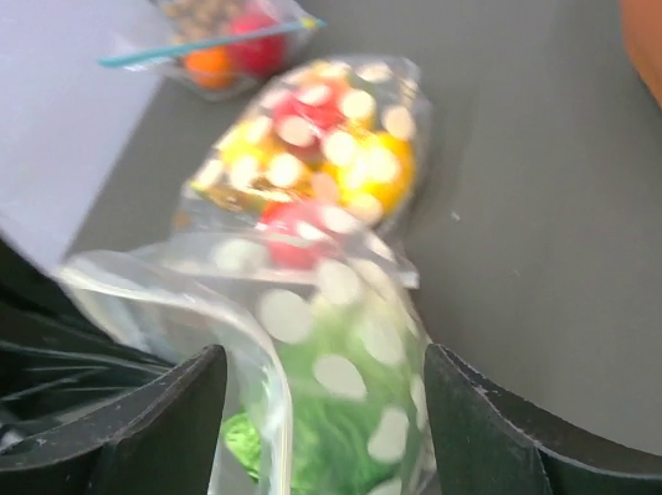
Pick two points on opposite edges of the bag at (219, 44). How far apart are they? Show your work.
True size ≈ 23.3 cm
Edges: (114, 44), (304, 44)
Apparent size = 304 - 114 = 190 px
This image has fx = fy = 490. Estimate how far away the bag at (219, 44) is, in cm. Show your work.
Depth = focal length * true size / apparent size = 490 * 23.3 / 190 = 60.1 cm
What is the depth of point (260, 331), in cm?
20.0
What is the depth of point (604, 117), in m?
0.396
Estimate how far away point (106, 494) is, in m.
0.069
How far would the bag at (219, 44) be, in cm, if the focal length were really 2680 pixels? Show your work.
Depth = focal length * true size / apparent size = 2680 * 23.3 / 190 = 328.7 cm
